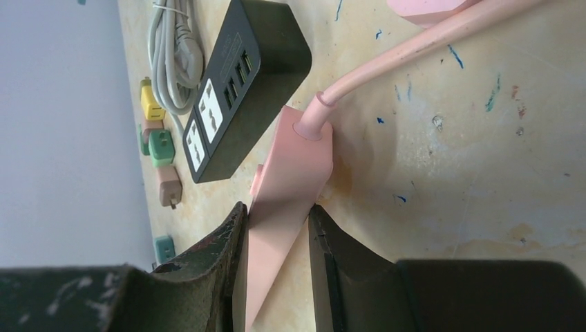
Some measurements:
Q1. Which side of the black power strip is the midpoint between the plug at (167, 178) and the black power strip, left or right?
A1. Left

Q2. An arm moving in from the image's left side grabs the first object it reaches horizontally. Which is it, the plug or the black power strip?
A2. The plug

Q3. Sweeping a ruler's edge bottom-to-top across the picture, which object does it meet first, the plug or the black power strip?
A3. The plug

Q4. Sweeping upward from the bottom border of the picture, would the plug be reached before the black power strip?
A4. Yes

